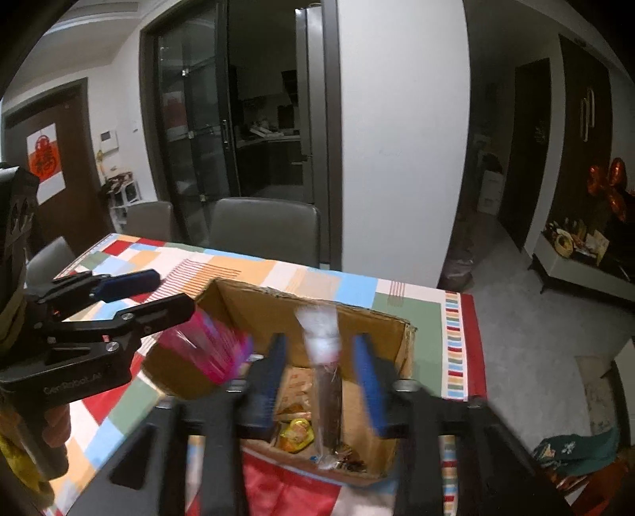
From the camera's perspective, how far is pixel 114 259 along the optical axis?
65.9 centimetres

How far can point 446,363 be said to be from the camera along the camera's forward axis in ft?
1.111

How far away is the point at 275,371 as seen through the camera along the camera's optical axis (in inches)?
3.62

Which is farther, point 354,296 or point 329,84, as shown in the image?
point 329,84

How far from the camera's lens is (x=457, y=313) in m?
0.425

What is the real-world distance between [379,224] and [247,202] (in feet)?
2.663

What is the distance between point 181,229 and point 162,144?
0.774 m

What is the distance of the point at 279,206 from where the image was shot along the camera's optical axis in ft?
2.055

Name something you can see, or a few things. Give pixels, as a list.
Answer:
- pink bag [210, 353]

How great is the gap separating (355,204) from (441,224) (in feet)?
1.556

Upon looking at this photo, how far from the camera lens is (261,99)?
9.803 ft

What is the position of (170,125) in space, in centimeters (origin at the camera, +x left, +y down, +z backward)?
(116.8, -114.5, -136.8)

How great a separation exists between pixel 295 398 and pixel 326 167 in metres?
1.231

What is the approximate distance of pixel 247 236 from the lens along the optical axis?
0.669 meters

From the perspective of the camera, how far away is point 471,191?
2.691 meters

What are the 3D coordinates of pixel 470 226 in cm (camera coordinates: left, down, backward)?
(-169.1, -53.6, -238.2)

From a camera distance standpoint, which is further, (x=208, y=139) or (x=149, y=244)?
(x=208, y=139)

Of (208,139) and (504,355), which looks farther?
(208,139)
